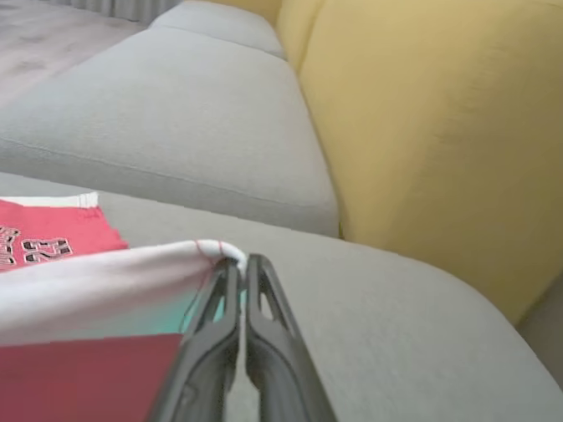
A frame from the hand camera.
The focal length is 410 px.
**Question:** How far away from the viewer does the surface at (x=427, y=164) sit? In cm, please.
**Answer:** ~57.0 centimeters

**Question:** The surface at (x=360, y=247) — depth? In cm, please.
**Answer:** ~50.0 centimeters

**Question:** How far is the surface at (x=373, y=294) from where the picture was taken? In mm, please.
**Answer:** ~393 millimeters

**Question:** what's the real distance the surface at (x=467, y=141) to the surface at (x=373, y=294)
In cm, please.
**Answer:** ~26.3 centimeters

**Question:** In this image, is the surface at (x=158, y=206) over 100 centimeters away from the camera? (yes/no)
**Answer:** No

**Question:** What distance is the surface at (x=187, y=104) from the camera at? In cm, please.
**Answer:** ~72.3 centimeters

